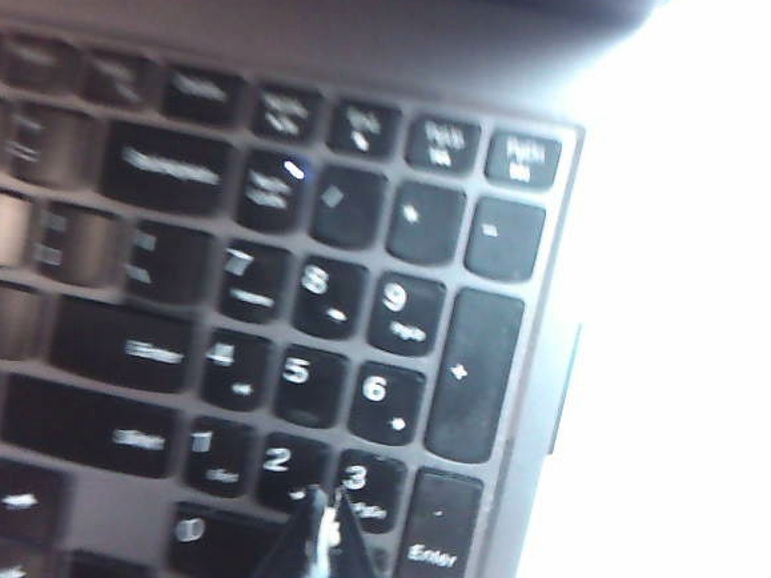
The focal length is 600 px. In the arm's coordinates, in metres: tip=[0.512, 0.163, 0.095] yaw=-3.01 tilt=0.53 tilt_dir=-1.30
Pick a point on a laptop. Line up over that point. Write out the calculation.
Laptop: pixel (262, 175)
Spot straight below the gripper: (347, 437)
Offset right in the image ~ -0.017 m
Offset up in the image ~ 0.053 m
Image right, in the arm's axes = (cos(yaw), sin(yaw)) = (cos(-3.01), sin(-3.01)) = (-0.991, -0.131)
Image up, in the arm's axes = (-sin(yaw), cos(yaw)) = (0.131, -0.991)
Move = offset right * image right + offset up * image up = -0.017 * (-0.991, -0.131) + 0.053 * (0.131, -0.991) = (0.024, -0.050) m
New position = tip + move = (0.512, 0.163) + (0.024, -0.050) = (0.536, 0.113) m
Distance to move = sqrt(0.024**2 + (-0.050)**2) = 0.055 m
Lined up already (within 0.02 m)? 0.055 >= 0.02, so no
